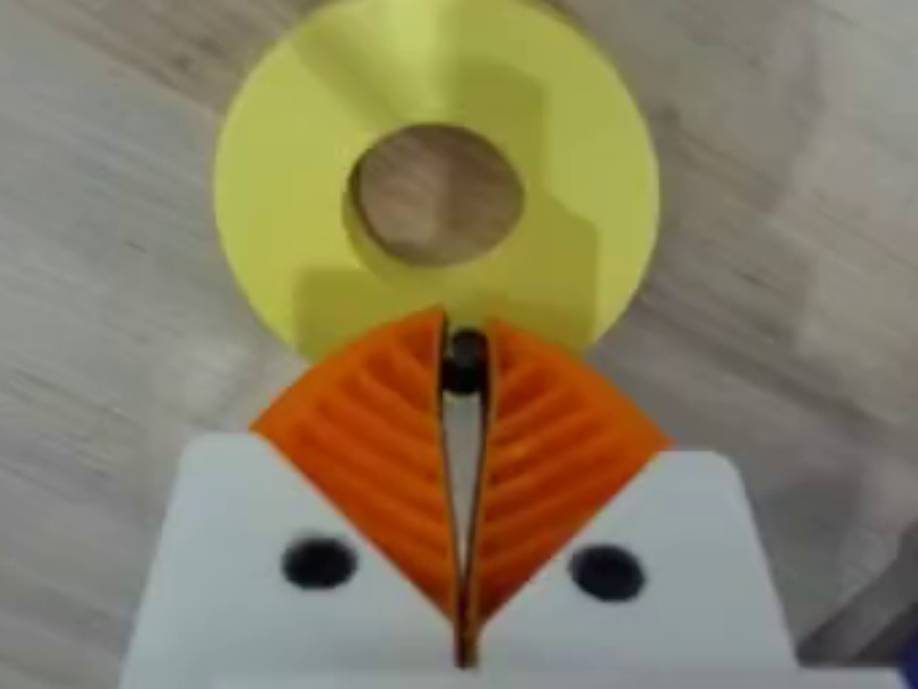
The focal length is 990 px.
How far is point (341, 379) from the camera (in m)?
0.174
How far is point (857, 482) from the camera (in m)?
0.240
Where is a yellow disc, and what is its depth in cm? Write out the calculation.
Location: (436, 52)
Endpoints: (218, 176), (655, 158)
Size in the image = √((655 − 218)² + (176 − 158)²) = 437 px
Actual size ≈ 8.6 cm
Depth = focal length × actual size / size in the image = 990 × 8.6 / 437 = 19.5 cm
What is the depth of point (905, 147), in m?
0.203
